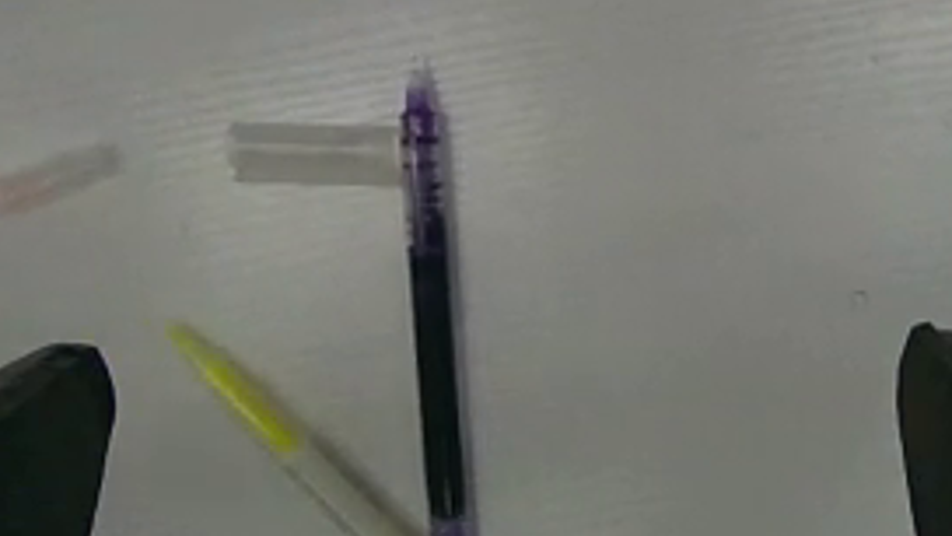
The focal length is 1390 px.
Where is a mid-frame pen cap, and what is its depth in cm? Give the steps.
Location: (306, 152)
Edge pixels: (229, 155), (400, 155)
Apparent size = 400 − 229 = 171 px
Actual size ≈ 4.4 cm
Distance from the camera = focal length × actual size ÷ apparent size = 1390 × 4.4 ÷ 171 = 35.8 cm
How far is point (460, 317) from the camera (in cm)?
33.5
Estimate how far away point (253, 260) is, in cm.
34.4
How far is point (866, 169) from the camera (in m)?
0.318
